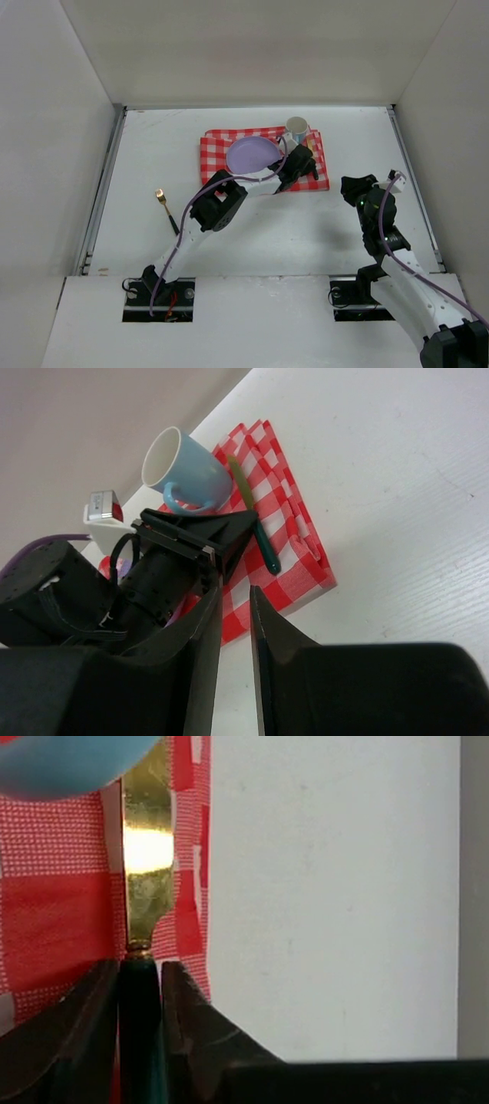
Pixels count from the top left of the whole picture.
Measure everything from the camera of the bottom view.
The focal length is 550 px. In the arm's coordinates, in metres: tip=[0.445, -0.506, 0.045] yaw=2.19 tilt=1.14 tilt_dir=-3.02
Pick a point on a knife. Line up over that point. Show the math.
Knife: pixel (146, 849)
Going straight down, the gripper lands at: (147, 972)
Gap right in the image ≈ -0.003 m
Gap up in the image ≈ 0.033 m
Image right, in the arm's axes = (cos(yaw), sin(yaw)) = (cos(2.19), sin(2.19)) = (-0.580, 0.814)
Image up, in the arm's axes = (-sin(yaw), cos(yaw)) = (-0.814, -0.580)
Move = gap right × image right + gap up × image up = -0.003 × (-0.580, 0.814) + 0.033 × (-0.814, -0.580) = (-0.025, -0.022) m
Goal = tip + move = (0.445, -0.506) + (-0.025, -0.022) = (0.420, -0.528) m
Distance to move = √((-0.025)² + (-0.022)²) = 0.033 m
Lined up to begin with (within 0.02 m)? 0.033 ≥ 0.02, so no
